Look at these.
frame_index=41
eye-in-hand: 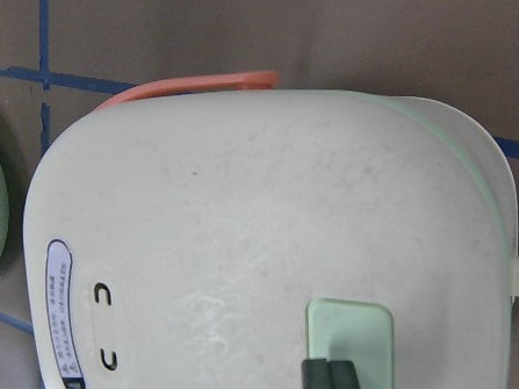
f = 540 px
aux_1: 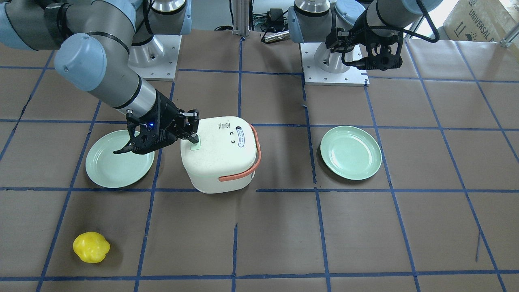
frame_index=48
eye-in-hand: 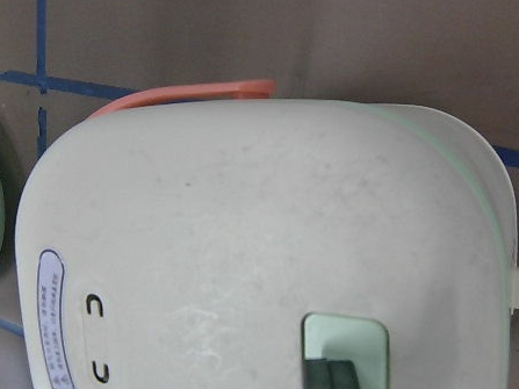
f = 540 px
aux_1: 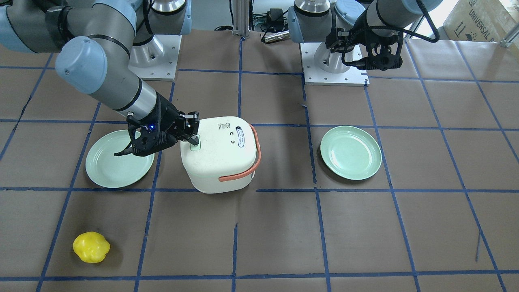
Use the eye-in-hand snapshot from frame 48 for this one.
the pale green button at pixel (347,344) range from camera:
6 inches.
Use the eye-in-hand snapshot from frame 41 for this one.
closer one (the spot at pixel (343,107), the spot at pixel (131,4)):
The spot at pixel (343,107).
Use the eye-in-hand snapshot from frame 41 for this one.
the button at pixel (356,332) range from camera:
6 inches.
